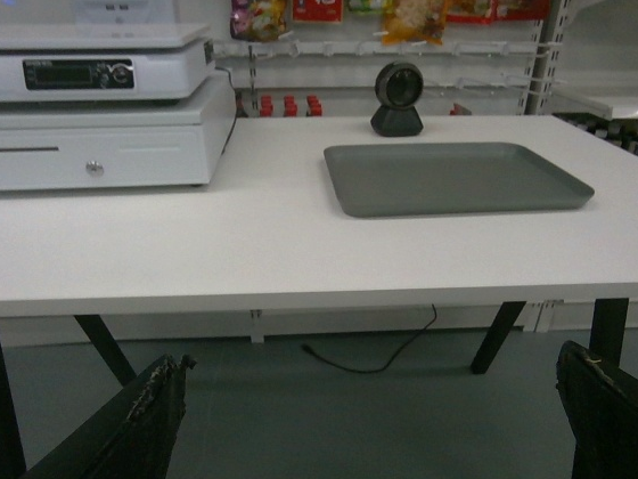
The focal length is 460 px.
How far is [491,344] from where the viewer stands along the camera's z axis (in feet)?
4.145

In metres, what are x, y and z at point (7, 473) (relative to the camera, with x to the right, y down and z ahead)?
(-0.489, 0.369, 0.708)

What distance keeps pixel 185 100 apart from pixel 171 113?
0.072 m

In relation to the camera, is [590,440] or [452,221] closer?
[590,440]

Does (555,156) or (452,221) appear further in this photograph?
(555,156)

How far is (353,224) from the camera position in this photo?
1.874 ft

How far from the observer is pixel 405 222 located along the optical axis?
1.875ft

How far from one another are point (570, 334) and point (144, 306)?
58.84 inches

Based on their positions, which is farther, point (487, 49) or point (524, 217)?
point (487, 49)

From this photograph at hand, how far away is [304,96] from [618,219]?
110.2cm

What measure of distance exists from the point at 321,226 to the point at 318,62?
1.039 m

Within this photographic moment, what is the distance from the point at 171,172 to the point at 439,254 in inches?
14.83

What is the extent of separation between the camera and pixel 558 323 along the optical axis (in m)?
1.510

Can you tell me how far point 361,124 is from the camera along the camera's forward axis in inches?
39.59

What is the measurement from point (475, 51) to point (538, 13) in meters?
0.197

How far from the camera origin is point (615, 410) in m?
0.080

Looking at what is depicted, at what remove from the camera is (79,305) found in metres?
0.437

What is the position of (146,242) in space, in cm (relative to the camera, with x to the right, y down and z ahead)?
(-19.8, 0.3, 53.0)

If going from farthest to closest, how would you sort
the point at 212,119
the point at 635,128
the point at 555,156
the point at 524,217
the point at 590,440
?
the point at 635,128 > the point at 555,156 > the point at 212,119 > the point at 524,217 > the point at 590,440

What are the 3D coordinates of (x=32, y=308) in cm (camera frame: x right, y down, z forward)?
(-27.3, 6.6, 43.6)

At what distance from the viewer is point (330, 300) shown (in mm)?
445

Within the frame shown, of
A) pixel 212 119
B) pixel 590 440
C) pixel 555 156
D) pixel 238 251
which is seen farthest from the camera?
pixel 555 156

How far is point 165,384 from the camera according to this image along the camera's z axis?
8.9 cm
